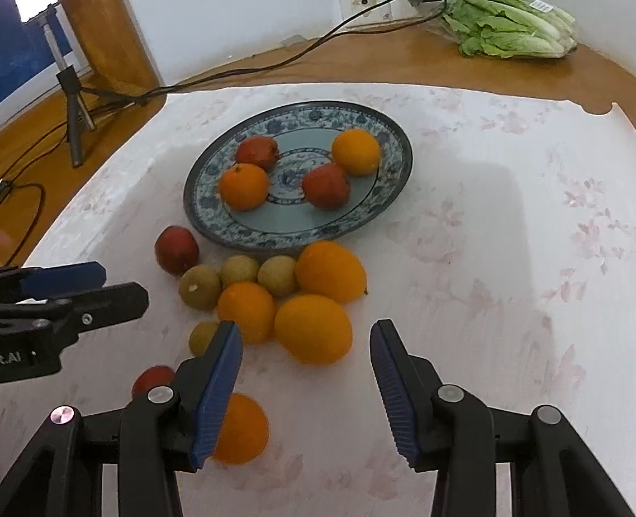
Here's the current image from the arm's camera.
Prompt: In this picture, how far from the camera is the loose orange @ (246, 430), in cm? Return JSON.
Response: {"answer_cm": 13.3}

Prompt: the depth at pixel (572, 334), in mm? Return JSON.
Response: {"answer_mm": 150}

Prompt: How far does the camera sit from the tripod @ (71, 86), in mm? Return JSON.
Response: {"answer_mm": 371}

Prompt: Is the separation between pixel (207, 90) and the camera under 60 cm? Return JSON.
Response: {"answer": true}

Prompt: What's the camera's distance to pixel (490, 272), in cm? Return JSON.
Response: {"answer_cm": 18.6}

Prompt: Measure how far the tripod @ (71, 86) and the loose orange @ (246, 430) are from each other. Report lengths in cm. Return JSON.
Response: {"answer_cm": 52.8}

